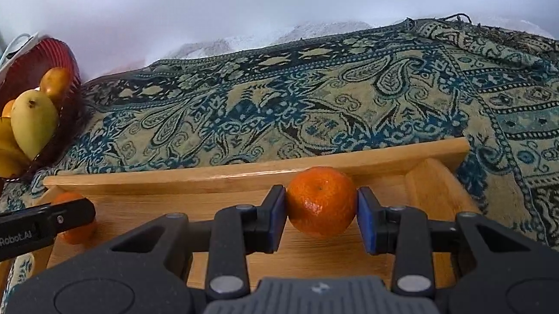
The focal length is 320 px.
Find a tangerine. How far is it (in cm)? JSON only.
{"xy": [321, 200], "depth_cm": 13.3}
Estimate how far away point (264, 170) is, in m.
0.203
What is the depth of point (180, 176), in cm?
21.2
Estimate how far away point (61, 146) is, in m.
0.308
